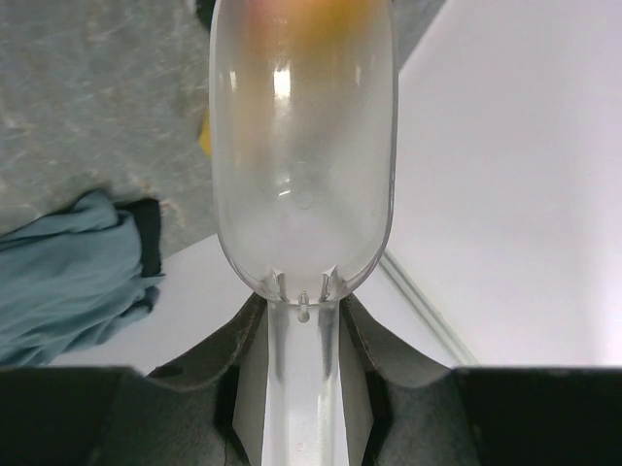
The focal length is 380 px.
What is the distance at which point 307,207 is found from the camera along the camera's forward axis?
0.115 metres

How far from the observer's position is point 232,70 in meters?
0.105

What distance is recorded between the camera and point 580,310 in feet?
1.895

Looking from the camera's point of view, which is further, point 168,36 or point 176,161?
point 176,161

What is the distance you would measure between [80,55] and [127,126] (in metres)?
0.085

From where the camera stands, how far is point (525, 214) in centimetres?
57.5

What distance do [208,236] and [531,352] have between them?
617mm

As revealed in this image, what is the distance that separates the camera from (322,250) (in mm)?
117

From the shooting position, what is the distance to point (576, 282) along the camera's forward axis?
56.3cm

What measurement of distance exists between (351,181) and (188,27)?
9.78 inches

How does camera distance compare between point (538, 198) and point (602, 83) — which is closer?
point (602, 83)

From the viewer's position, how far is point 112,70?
0.279 metres

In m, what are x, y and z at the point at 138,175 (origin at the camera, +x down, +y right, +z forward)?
(-0.063, -0.182, 0.402)

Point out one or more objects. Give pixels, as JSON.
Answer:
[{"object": "clear scoop", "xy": [301, 175]}]

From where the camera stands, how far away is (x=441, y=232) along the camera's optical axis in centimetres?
70.4

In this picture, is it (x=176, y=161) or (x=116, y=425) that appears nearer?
(x=116, y=425)

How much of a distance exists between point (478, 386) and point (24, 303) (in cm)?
48.2

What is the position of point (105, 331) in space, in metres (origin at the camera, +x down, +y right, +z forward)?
(0.137, -0.285, 0.527)
